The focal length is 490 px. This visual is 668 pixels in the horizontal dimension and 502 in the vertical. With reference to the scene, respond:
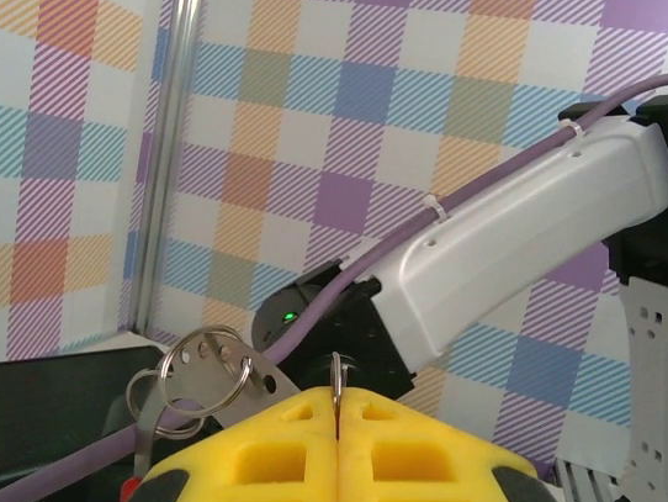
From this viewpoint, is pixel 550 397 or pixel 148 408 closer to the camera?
pixel 148 408

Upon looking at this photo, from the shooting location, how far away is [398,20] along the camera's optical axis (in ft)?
2.369

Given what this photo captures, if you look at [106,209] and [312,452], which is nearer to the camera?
[312,452]

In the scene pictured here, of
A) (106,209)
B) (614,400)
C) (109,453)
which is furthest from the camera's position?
(106,209)

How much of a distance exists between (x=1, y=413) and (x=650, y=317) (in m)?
0.543

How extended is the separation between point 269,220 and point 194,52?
0.325 m

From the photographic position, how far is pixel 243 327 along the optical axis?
86.3cm

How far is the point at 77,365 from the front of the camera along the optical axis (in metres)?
0.560

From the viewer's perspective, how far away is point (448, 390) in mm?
754

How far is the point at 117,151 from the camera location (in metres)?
0.778

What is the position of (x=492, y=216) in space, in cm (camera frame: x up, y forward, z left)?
(1.8, 24.6, -8.1)

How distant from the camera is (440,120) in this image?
2.362ft

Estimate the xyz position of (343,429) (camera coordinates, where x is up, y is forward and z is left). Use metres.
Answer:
(-0.027, 0.075, -0.001)

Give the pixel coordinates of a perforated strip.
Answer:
(203, 371)

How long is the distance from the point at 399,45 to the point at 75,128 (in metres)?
0.495

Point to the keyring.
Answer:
(338, 371)

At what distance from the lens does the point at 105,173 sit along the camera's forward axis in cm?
76.5

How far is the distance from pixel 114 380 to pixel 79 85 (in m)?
0.420

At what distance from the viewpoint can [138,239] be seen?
34.34 inches
